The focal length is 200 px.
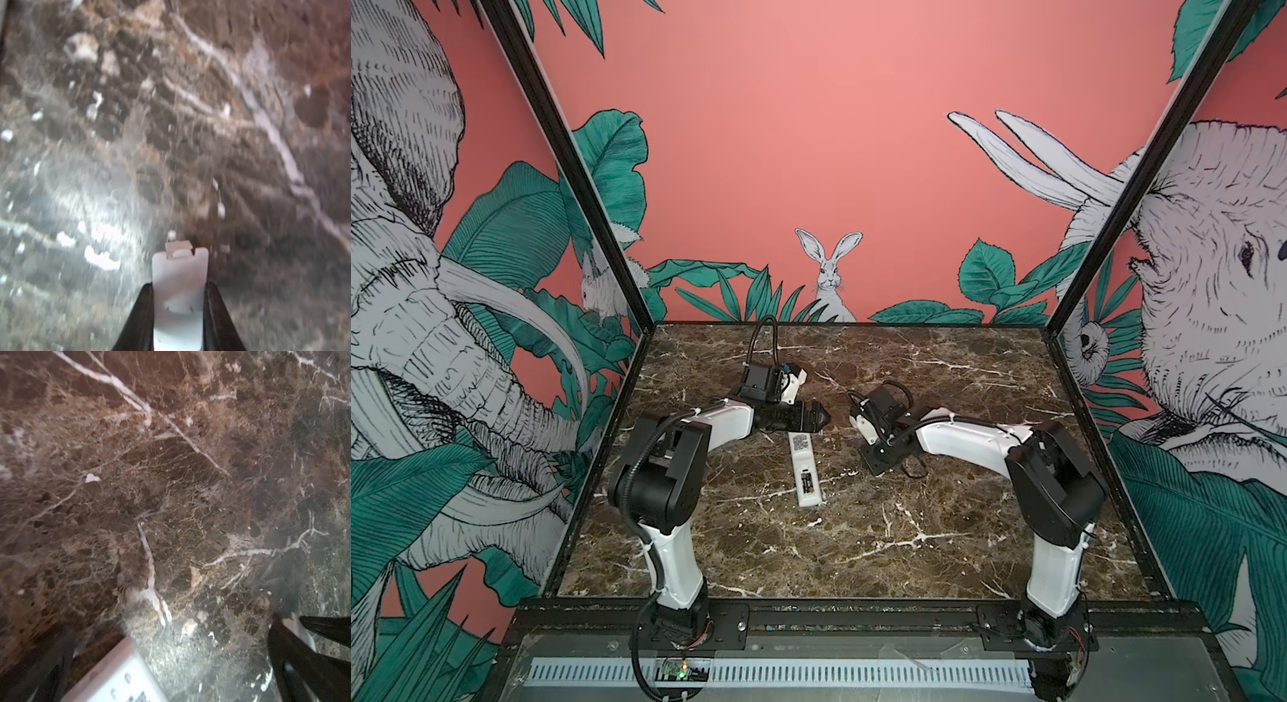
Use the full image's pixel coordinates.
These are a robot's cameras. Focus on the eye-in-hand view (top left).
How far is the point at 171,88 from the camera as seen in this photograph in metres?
0.096

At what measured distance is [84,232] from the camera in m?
0.109

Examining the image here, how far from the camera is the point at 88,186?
0.106 m

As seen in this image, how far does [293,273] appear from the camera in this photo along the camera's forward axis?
0.333ft

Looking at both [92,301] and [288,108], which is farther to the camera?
[92,301]

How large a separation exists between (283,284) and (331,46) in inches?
4.28

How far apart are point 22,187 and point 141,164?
6.8 centimetres

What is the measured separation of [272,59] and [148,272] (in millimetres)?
117

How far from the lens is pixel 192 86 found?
0.095 m

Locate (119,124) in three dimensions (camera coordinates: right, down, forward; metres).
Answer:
(-0.028, -0.024, 0.100)

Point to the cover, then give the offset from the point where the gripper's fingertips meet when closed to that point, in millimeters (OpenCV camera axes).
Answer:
(179, 270), offset (2, -11, -1)

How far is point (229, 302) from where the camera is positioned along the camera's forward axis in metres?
0.107

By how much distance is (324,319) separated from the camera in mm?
103

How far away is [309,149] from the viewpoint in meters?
0.094

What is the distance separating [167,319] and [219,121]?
0.312 feet

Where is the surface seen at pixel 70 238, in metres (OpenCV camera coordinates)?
(-0.059, 0.033, 0.110)

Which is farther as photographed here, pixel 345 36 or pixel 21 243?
pixel 21 243

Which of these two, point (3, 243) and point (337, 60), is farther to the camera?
point (3, 243)
